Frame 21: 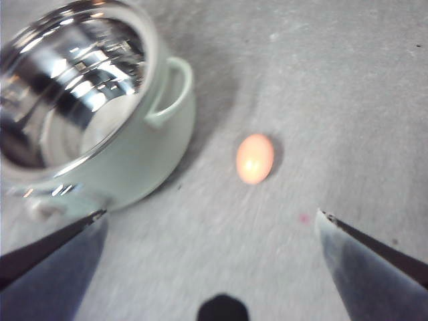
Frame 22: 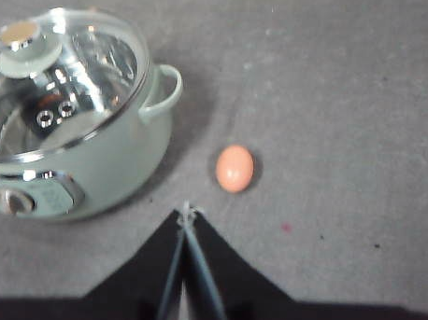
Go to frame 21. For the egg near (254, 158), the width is 4cm.
